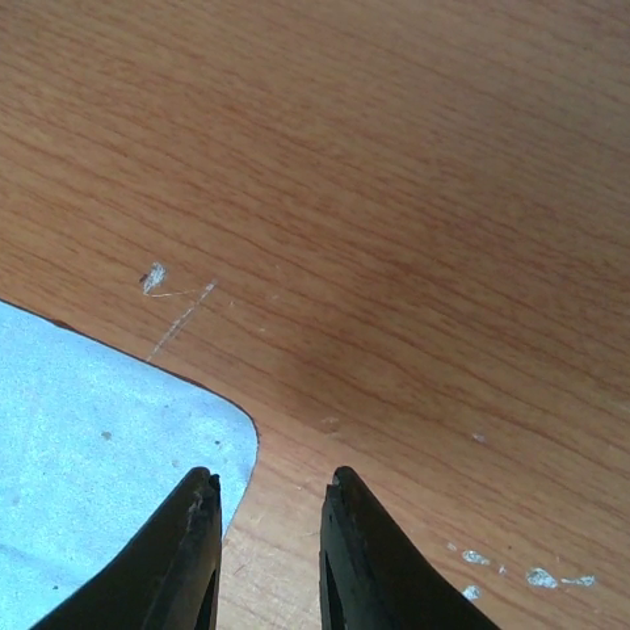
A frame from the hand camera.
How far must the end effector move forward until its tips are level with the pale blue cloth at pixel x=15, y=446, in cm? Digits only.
2.9

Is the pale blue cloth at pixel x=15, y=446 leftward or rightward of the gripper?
left

